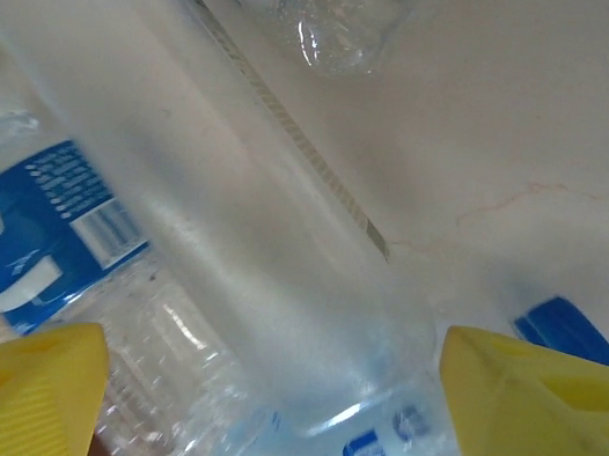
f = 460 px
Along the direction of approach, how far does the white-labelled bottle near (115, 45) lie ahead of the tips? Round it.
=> That'd be 0.07 metres.
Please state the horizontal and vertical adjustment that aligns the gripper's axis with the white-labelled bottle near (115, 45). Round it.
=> Shift 0.05 metres to the left and 0.05 metres up.
